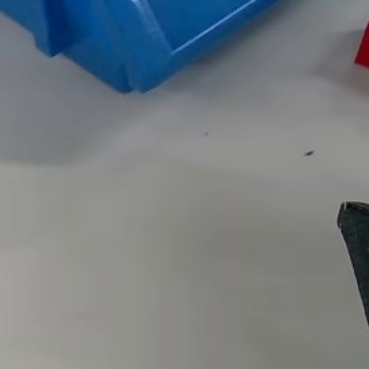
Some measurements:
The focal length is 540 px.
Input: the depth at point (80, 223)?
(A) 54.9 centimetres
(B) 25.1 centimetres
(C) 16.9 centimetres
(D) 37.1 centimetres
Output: C
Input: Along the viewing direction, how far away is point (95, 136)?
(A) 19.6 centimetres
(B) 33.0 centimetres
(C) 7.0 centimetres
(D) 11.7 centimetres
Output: A
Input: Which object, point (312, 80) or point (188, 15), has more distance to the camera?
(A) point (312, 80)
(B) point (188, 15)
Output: A
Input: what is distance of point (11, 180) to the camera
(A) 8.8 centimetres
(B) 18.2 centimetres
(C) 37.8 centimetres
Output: B
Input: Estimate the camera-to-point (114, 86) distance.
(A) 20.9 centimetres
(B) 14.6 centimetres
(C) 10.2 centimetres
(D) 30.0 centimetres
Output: A
